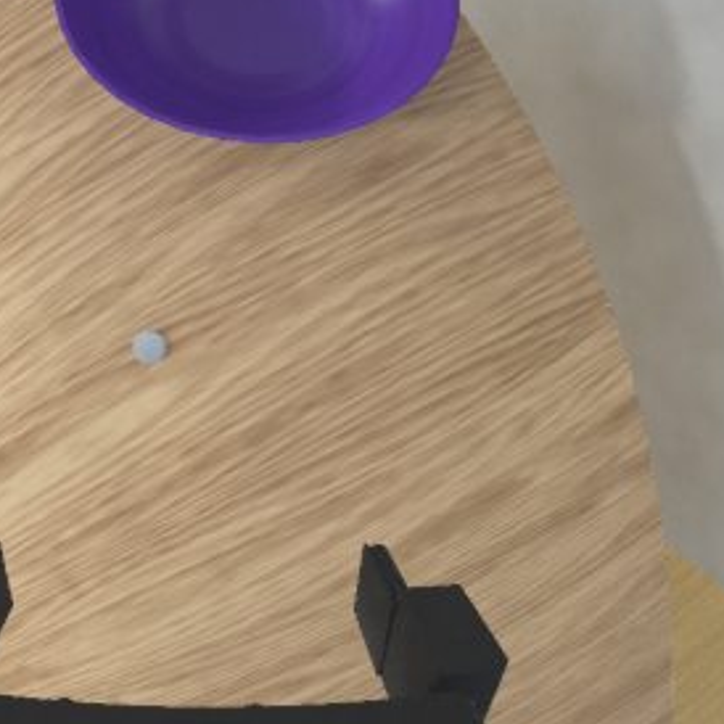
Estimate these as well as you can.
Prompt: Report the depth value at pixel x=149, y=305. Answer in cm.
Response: 27.4 cm.

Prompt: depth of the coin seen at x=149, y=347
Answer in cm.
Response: 27.5 cm.

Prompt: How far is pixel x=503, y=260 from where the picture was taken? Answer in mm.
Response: 317 mm.

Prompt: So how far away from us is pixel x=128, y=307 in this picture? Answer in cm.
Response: 27.1 cm.

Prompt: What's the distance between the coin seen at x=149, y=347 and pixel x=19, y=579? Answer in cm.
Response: 17.7 cm.

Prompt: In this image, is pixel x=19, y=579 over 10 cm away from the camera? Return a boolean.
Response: True

